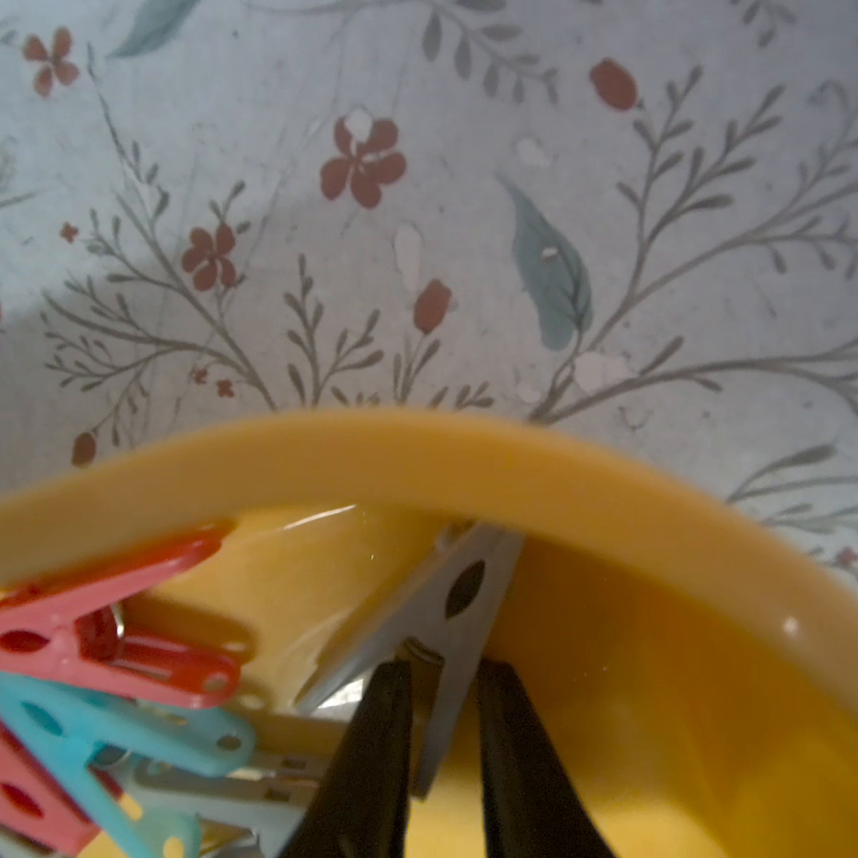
**Question:** I need the distance between the fingertips and the grey clothespin located at x=436, y=615. Answer in a sentence.
**Answer:** Right now, the grey clothespin located at x=436, y=615 is 1.6 centimeters from the gripper tips.

**Question:** Under 5.5 centimeters from my fingertips to the blue clothespin located at x=69, y=722?
**Answer:** no

